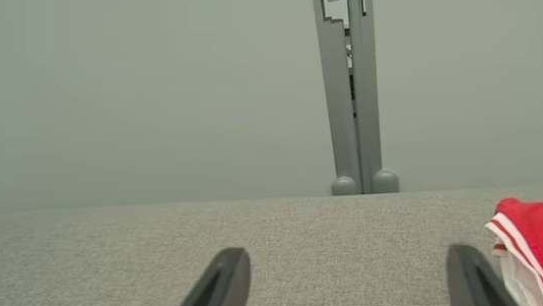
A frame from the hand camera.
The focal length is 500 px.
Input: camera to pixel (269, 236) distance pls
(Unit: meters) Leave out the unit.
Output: 0.382
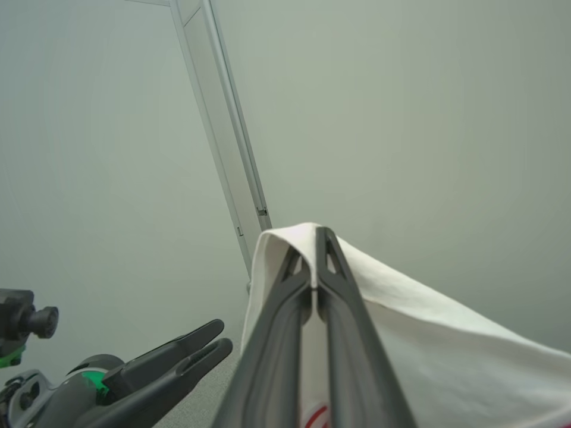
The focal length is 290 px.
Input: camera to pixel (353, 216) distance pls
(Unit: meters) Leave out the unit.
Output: 0.736
